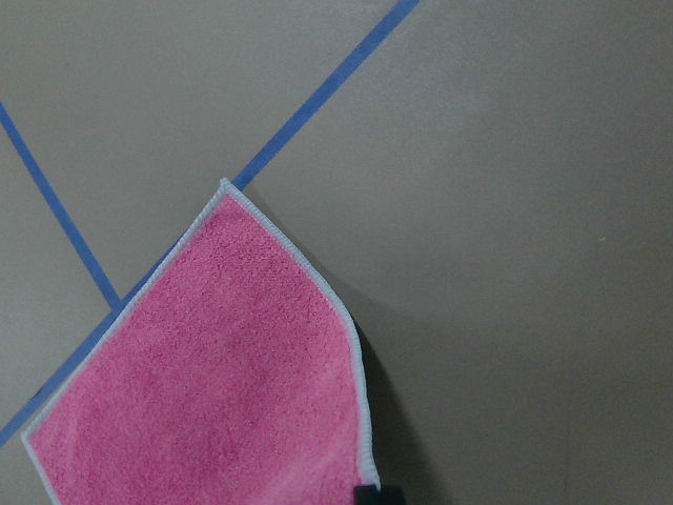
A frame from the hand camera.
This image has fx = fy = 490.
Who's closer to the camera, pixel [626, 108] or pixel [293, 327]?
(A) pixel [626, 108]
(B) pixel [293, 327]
(A) pixel [626, 108]
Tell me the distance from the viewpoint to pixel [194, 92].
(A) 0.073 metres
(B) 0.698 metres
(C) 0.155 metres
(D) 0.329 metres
(D) 0.329 metres
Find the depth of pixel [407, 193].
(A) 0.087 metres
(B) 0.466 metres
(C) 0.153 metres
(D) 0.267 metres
(D) 0.267 metres
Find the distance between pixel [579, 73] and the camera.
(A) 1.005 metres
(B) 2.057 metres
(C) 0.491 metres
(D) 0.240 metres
(D) 0.240 metres
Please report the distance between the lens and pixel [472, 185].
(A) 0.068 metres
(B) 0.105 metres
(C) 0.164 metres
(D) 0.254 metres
(D) 0.254 metres
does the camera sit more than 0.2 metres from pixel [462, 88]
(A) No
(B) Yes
(B) Yes
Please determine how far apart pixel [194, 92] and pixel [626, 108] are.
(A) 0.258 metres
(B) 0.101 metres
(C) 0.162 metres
(A) 0.258 metres
